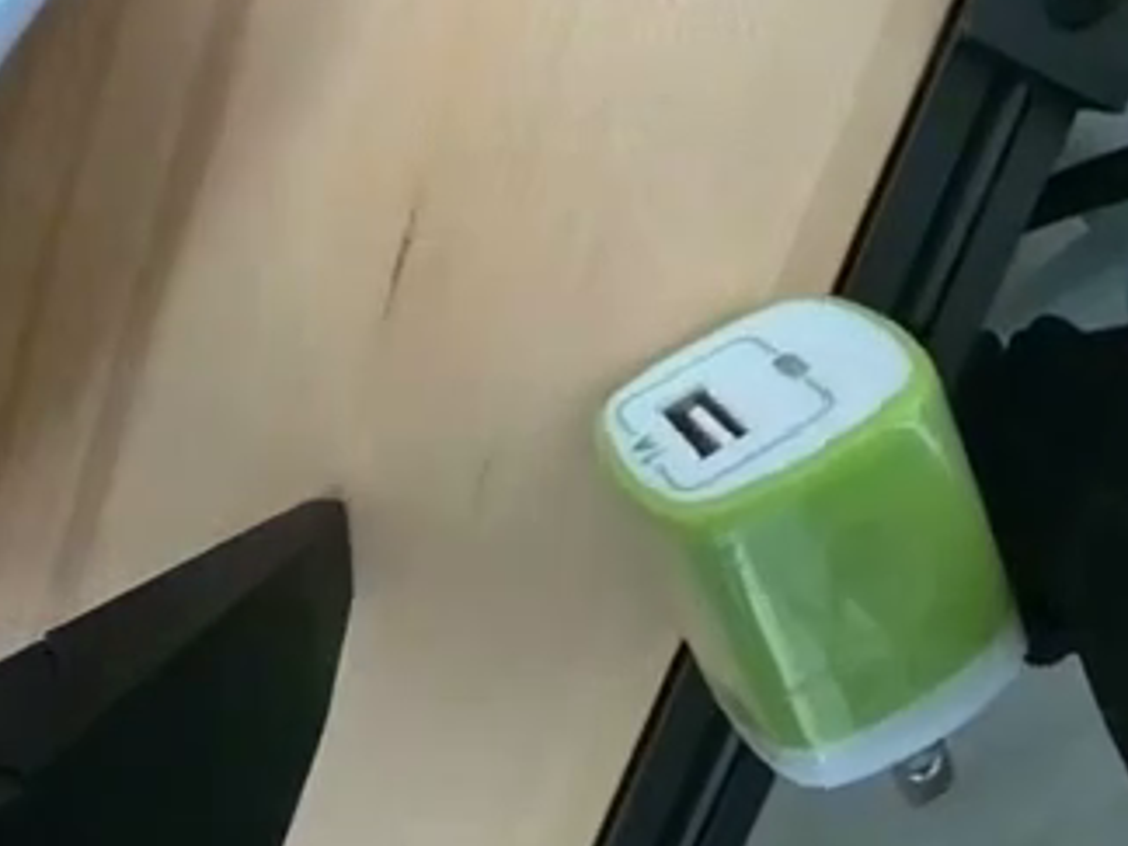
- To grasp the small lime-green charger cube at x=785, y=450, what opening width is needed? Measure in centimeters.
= 2.7
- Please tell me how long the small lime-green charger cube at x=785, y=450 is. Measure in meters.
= 0.042
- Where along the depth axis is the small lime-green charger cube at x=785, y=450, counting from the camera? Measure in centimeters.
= 9.2
